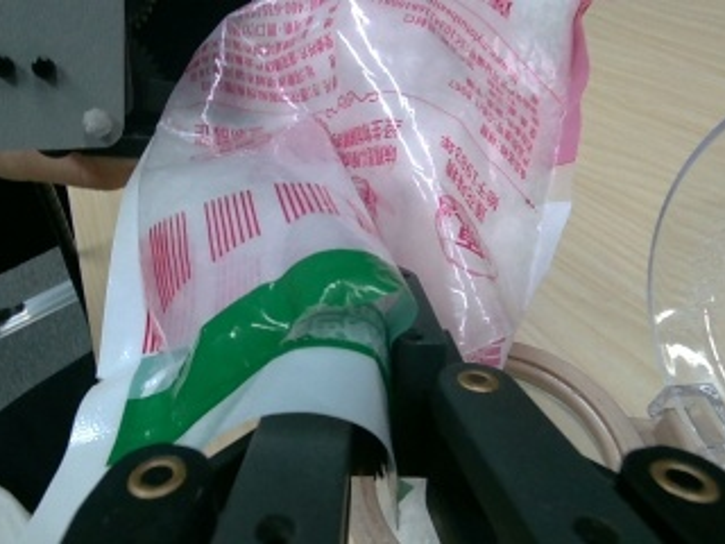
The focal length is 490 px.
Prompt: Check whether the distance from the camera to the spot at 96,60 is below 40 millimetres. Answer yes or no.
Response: No

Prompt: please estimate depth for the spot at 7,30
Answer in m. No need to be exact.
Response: It's about 0.08 metres away.

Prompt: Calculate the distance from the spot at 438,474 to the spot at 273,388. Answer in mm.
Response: Somewhere around 30 millimetres.

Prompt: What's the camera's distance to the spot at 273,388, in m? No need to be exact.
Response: Depth: 0.07 metres.

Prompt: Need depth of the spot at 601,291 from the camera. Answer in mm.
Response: The camera is 271 millimetres from the spot at 601,291.

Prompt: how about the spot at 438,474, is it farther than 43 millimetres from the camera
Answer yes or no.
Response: Yes

